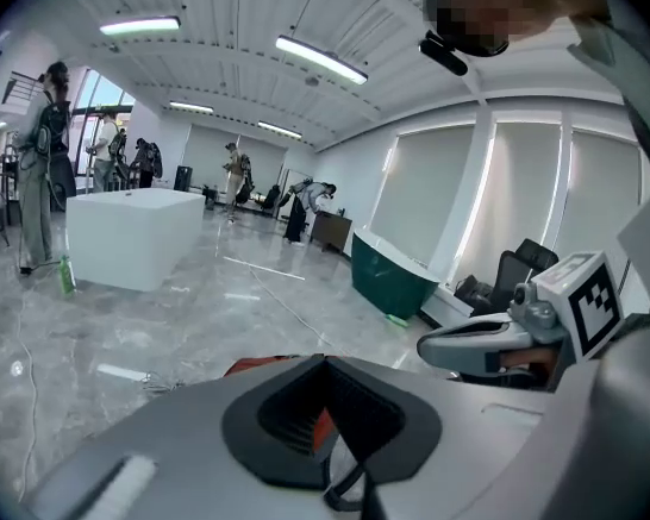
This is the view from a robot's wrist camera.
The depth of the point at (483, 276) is 156 cm.
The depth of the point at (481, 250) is 161 cm.
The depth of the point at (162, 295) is 95 cm.
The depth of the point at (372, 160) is 335 cm.
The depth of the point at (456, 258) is 180 cm.
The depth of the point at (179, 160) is 421 cm.
